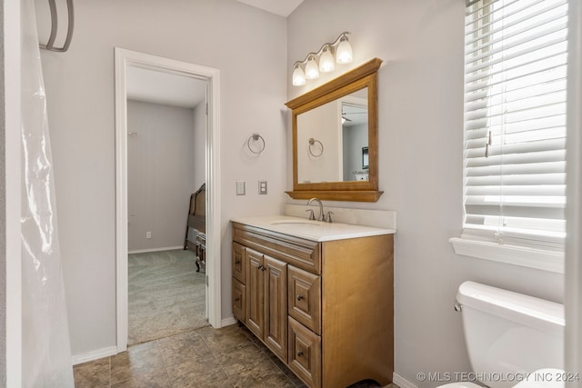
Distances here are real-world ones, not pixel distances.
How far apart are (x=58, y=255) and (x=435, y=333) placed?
1.80 meters

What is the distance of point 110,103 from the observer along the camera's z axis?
2002 mm

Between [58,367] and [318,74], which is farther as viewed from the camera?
[318,74]

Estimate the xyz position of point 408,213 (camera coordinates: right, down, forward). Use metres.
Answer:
(0.65, 0.11, 1.63)

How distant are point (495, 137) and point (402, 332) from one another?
1124 mm

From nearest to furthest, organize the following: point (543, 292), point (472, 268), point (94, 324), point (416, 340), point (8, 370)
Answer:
point (8, 370) < point (543, 292) < point (472, 268) < point (416, 340) < point (94, 324)

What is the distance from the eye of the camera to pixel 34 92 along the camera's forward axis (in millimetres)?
1196

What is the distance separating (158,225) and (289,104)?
3.59 m

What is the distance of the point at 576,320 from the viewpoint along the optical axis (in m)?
0.32

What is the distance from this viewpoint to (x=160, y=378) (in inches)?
69.3

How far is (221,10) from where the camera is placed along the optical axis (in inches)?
95.0

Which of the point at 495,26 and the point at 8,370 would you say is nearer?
the point at 8,370

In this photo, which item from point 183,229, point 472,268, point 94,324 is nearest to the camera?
point 472,268

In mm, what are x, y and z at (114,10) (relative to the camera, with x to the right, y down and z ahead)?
(-1195, -1241, 2010)

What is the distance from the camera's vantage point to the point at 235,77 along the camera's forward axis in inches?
97.6

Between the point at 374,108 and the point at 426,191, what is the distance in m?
0.60

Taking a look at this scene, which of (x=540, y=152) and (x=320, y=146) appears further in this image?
(x=320, y=146)

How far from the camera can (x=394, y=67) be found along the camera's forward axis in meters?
1.70

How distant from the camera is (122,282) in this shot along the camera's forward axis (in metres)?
2.04

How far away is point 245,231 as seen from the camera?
2223mm

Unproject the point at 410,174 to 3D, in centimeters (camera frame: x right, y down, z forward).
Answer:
(65, -11, 162)

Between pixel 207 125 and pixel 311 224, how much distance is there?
1188 mm

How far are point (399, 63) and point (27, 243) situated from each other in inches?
74.4
